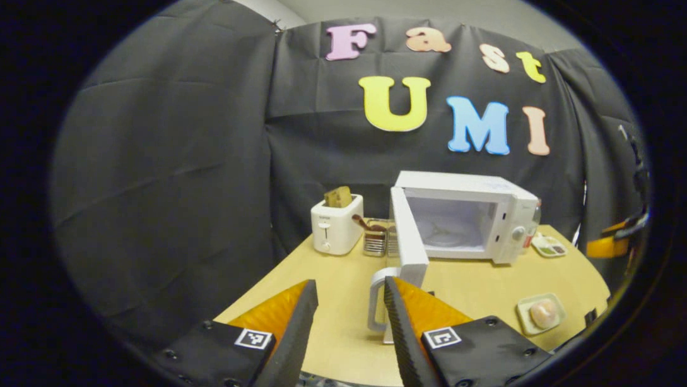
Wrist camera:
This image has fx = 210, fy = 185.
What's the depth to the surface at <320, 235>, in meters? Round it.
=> 0.64 m.
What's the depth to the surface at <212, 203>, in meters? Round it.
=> 0.68 m.
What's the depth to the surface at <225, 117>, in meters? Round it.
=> 0.72 m.
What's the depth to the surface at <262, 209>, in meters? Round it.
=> 0.95 m.
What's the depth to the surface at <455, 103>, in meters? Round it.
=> 0.82 m.
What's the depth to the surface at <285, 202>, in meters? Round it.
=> 1.07 m.
